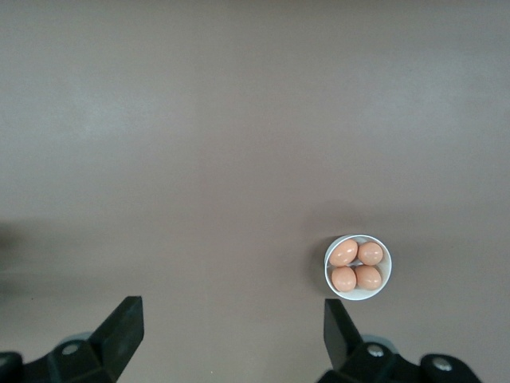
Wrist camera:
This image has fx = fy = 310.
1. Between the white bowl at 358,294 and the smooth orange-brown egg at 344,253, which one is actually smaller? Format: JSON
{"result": "smooth orange-brown egg"}
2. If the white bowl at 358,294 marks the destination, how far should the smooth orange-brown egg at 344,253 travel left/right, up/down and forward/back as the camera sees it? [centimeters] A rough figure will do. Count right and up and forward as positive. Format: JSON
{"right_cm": 3, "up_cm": -7, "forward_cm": 1}
